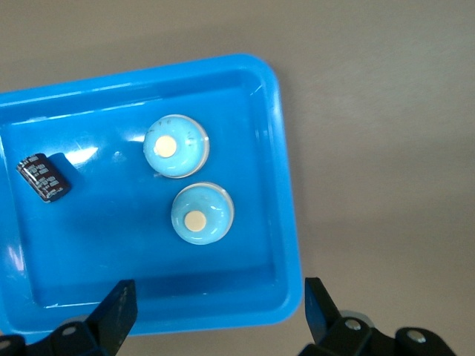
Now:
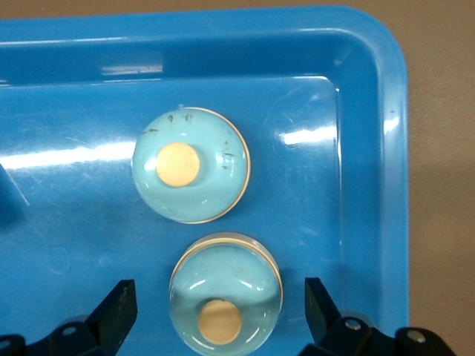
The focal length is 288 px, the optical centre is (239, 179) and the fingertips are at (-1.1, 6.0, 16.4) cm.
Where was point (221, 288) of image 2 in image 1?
[195, 205]
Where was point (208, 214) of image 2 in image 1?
[185, 170]
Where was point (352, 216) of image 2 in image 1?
[265, 163]
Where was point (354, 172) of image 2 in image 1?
[263, 139]
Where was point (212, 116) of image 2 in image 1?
[181, 119]
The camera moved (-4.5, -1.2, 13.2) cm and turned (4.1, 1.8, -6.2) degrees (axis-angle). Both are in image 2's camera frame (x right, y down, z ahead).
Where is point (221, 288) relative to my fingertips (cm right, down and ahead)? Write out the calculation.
Same point in image 1: (195, 205)
Lens distortion: small
With the camera's turn undone = (195, 205) rotated by (-4.1, -1.8, 6.2) degrees = (182, 221)
Shift in y = 221 - 288 = -67 px
Pixels from centre = 221 - 179 = 42 px
Depth = (focal length * move down - pixels from centre * move ahead) / shift = (288 * (-1.2) - 42 * 13.2) / (-67) = (-345.6 - 554.4) / (-67) = -900 / (-67) = 13.4 cm
Right of the camera = (x - centre x) * depth / focal length = (221 - 239) * 13.4 / 288 = -0.8 cm
Down from the camera = (y - centre y) * depth / focal length = (288 - 179) * 13.4 / 288 = 5.1 cm
From the fingertips = (right, down, depth) - fingertips = (-0.8, 5.1, 13.4) - (-1.1, 6.0, 16.4) = (0.3, -0.9, -3.0) cm
Between the fingers? maybe
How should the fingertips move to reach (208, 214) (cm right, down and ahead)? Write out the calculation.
Same point in image 1: (185, 170)
Lens distortion: small
With the camera's turn undone = (185, 170) rotated by (-4.1, -1.8, 6.2) degrees = (176, 184)
Shift in x = 176 - 208 = -32 px
Pixels from centre = 176 - 239 = -63 px
Depth = (focal length * move right - pixels from centre * move ahead) / shift = (288 * (-4.5) - (-63) * 13.2) / (-32) = (-1296 - (-831.6)) / (-32) = -464.4 / (-32) = 14.5 cm
Right of the camera = (x - centre x) * depth / focal length = (208 - 239) * 14.5 / 288 = -1.6 cm
Down from the camera = (y - centre y) * depth / focal length = (214 - 179) * 14.5 / 288 = 1.8 cm
From the fingertips = (right, down, depth) - fingertips = (-1.6, 1.8, 14.5) - (-1.1, 6.0, 16.4) = (-0.5, -4.2, -1.9) cm
Between the fingers? no
